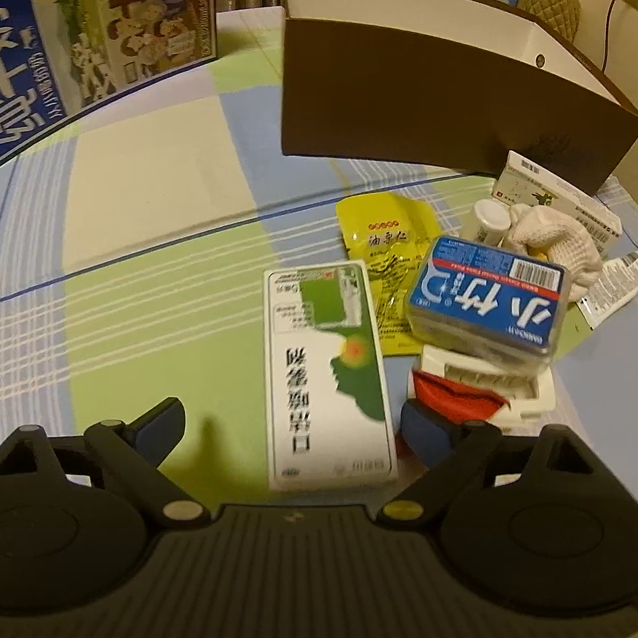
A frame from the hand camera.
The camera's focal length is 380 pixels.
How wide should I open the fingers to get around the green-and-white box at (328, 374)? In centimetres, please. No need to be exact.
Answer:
approximately 5 centimetres
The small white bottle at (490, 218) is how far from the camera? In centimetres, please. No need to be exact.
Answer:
approximately 21 centimetres
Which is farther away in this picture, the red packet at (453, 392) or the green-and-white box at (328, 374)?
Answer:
the green-and-white box
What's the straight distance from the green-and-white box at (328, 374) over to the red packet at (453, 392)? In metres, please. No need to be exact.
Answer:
approximately 0.06 metres
